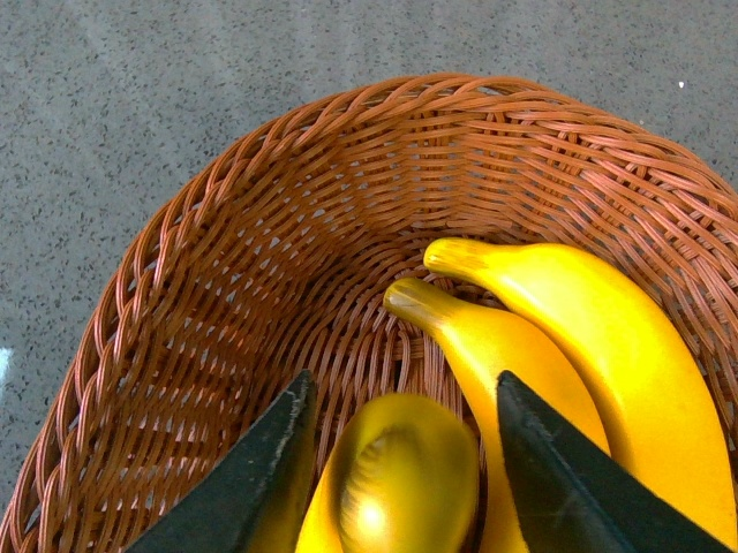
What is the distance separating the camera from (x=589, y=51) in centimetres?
26.4

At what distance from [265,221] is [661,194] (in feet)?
0.47

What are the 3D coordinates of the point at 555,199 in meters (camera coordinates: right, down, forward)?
(0.074, -0.033, 0.183)

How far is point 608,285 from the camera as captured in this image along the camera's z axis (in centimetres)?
15.8

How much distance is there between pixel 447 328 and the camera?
0.543 ft

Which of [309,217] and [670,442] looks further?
[309,217]

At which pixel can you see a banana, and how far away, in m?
(397,477), 0.093 m

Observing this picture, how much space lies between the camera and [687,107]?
0.25 metres

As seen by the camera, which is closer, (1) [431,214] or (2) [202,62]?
(1) [431,214]

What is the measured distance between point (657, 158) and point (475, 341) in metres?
0.09

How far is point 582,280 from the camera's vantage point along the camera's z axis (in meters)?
0.16

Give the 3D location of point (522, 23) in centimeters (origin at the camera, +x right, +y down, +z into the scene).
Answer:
(9.1, -15.3, 26.9)

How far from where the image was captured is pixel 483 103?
0.533 feet

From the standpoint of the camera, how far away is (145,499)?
0.477 ft

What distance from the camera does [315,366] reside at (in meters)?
0.18

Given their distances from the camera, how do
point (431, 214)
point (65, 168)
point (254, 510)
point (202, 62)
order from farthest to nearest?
point (202, 62) → point (65, 168) → point (431, 214) → point (254, 510)

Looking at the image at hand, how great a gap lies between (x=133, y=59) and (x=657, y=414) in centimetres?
29.4

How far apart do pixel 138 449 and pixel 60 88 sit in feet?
0.68
